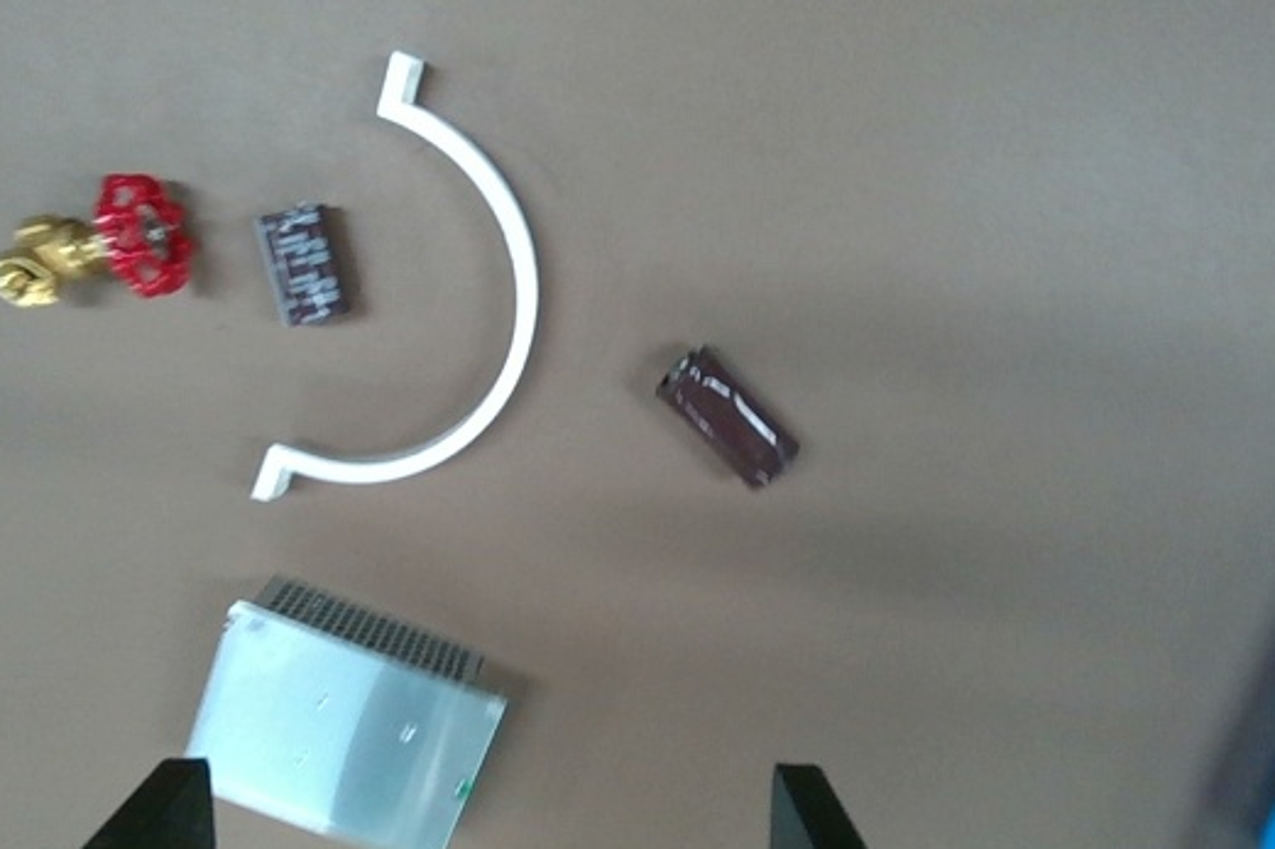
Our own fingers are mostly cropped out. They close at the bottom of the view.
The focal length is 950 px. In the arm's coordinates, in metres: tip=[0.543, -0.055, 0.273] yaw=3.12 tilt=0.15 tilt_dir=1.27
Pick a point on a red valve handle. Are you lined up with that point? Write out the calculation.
Red valve handle: at (138, 218)
Where the gripper would land: (554, 449)
Offset right in the picture ~ -0.162 m
Offset up in the picture ~ 0.106 m
Picture right, in the arm's axes = (cos(yaw), sin(yaw)) = (cos(3.12), sin(3.12)) = (-1.000, 0.022)
Picture up, in the arm's axes = (-sin(yaw), cos(yaw)) = (-0.022, -1.000)
Move = offset right * picture right + offset up * picture up = -0.162 * (-1.000, 0.022) + 0.106 * (-0.022, -1.000) = (0.160, -0.110) m
Target = tip + move = (0.543, -0.055) + (0.160, -0.110) = (0.703, -0.165) m
Length of the move = sqrt(0.160**2 + (-0.110)**2) = 0.194 m
Lined up (within 0.02 m)? 0.194 >= 0.02, so no
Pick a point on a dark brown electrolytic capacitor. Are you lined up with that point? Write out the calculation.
Dark brown electrolytic capacitor: at (698, 385)
Where the gripper would land: (554, 449)
Offset right in the picture ~ 0.063 m
Offset up in the picture ~ 0.031 m
Picture right, in the arm's axes = (cos(yaw), sin(yaw)) = (cos(3.12), sin(3.12)) = (-1.000, 0.022)
Picture up, in the arm's axes = (-sin(yaw), cos(yaw)) = (-0.022, -1.000)
Move = offset right * picture right + offset up * picture up = 0.063 * (-1.000, 0.022) + 0.031 * (-0.022, -1.000) = (-0.064, -0.030) m
Target = tip + move = (0.543, -0.055) + (-0.064, -0.030) = (0.479, -0.085) m
Length of the move = sqrt((-0.064)**2 + (-0.030)**2) = 0.071 m
Lined up (within 0.02 m)? 0.071 >= 0.02, so no
